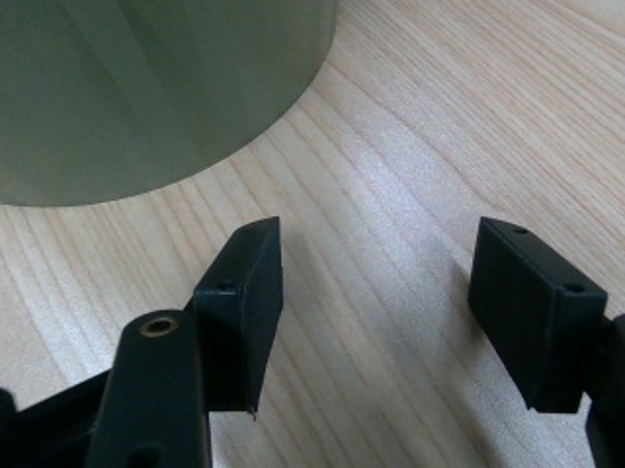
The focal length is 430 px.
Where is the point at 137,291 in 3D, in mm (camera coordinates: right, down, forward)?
(-45, 15, 113)

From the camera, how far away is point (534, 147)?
12.4 cm

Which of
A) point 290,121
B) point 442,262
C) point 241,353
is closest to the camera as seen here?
point 241,353

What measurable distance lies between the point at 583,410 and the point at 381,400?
0.046 metres

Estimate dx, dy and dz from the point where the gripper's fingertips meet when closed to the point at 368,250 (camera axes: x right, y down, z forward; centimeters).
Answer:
(0.0, -0.2, 0.2)

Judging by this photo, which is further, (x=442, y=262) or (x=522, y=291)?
(x=442, y=262)

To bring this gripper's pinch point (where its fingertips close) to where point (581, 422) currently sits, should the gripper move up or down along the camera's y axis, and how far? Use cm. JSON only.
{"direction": "down", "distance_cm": 3.7}

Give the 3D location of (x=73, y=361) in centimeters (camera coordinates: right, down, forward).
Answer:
(-5.8, 3.1, 10.6)

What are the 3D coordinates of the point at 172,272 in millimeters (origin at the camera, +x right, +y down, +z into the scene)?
(-37, 10, 114)

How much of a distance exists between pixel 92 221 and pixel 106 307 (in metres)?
0.026

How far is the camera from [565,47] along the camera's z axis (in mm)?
139

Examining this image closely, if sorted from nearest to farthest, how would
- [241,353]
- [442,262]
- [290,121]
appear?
[241,353] → [442,262] → [290,121]

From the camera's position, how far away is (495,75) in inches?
5.34

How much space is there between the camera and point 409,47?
142 mm

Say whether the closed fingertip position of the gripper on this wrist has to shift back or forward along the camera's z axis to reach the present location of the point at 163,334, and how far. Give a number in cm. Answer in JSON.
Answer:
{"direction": "back", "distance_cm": 4.7}

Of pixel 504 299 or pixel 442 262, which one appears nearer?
pixel 504 299

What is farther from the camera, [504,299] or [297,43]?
[297,43]

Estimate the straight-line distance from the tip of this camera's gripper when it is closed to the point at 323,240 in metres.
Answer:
0.013

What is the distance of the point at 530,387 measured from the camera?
71 millimetres

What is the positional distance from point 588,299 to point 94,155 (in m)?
0.109

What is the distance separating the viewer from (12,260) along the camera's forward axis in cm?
11.9

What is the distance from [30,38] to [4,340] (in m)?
0.075

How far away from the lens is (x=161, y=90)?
0.098m

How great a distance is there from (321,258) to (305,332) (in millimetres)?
20

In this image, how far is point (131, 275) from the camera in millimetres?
115

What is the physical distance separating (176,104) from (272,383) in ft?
0.231

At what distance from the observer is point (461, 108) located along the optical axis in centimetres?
13.1
